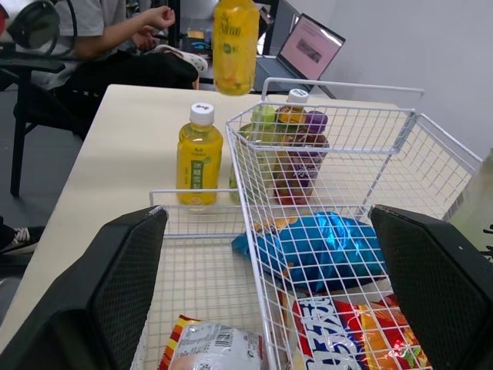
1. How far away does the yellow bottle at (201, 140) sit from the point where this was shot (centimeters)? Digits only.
36.8
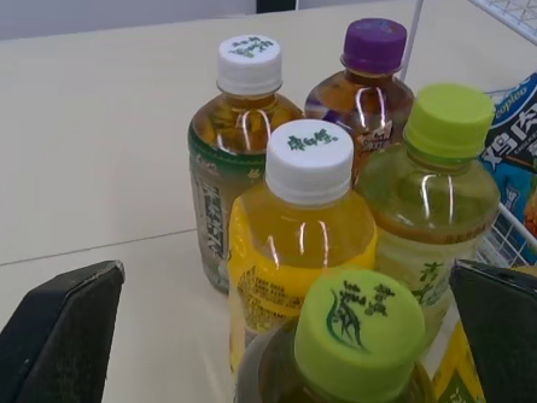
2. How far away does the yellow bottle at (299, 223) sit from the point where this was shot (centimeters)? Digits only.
16.8
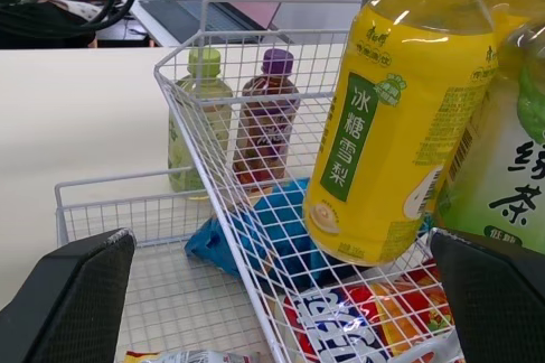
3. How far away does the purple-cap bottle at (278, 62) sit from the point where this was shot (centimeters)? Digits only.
39.3
